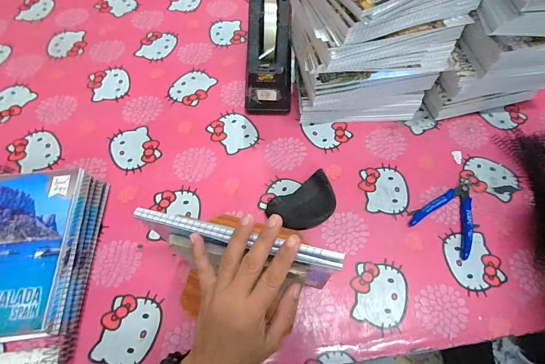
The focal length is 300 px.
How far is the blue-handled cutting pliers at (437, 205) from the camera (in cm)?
44.6
